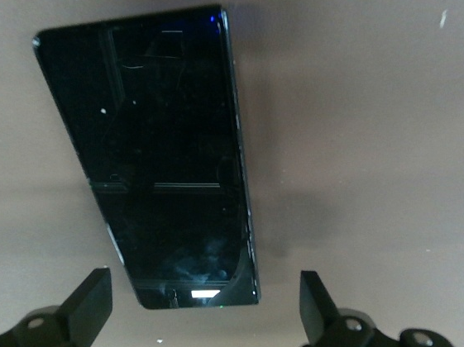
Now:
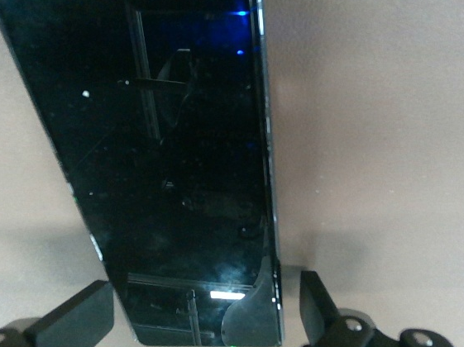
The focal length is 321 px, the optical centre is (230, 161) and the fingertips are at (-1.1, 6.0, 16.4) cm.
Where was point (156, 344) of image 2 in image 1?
[157, 307]
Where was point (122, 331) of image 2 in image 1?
[130, 298]
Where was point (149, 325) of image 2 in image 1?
[153, 288]
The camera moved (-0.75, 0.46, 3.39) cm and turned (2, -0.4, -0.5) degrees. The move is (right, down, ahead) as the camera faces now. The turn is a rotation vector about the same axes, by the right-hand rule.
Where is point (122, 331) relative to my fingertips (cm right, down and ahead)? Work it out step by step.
Match in image 1: (130, 298)
Lens distortion: small
With the camera's turn undone = (130, 298) rotated by (-2, 0.4, 0.5) degrees = (130, 310)
Parallax in y = 310 - 331 = -21 px
Pixels from centre = 310 - 161 = 149 px
Depth = (focal length · move down - pixels from centre · move ahead) / parallax = (321 · 0.46 - 149 · 3.39) / (-21) = (147.66 - 505.11) / (-21) = -357.45 / (-21) = 17.0 cm
Right of the camera = (x - centre x) · depth / focal length = (122 - 230) · 17.0 / 321 = -5.7 cm
Down from the camera = (y - centre y) · depth / focal length = (331 - 161) · 17.0 / 321 = 9.0 cm
From the fingertips = (right, down, depth) - fingertips = (-5.7, 9.0, 17.0) - (-1.1, 6.0, 16.4) = (-4.6, 3.0, 0.6) cm
Between the fingers? no
